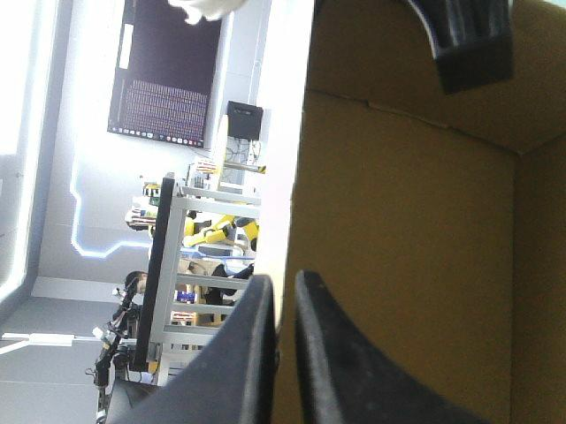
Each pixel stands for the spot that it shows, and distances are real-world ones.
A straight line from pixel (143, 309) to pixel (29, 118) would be 4.17 m long.
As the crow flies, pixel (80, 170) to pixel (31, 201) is 0.67 m.
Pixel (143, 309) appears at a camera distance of 1.87 m.
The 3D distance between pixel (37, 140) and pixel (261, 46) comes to 3.00 m.
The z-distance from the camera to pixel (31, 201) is 5.20 m.
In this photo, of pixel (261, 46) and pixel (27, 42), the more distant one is pixel (261, 46).
